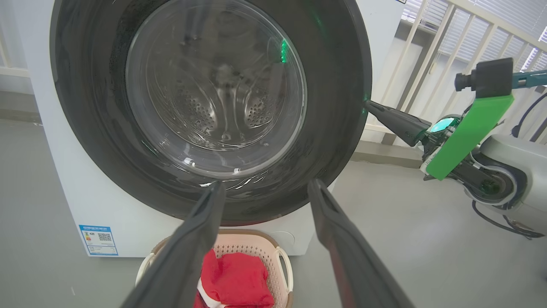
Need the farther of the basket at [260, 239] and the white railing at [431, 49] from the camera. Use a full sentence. Seen from the camera, of the basket at [260, 239] and the white railing at [431, 49] the further one is the white railing.
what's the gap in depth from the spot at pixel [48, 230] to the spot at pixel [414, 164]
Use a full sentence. With the spot at pixel [48, 230] set to zero depth, the spot at pixel [414, 164] sits at 981 mm.
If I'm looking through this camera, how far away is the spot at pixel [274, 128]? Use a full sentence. The distance from the camera to the spot at pixel [274, 128] is 436 mm.
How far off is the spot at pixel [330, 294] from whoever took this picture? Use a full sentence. In this image, the depth of the spot at pixel [330, 294] is roughly 579 mm.
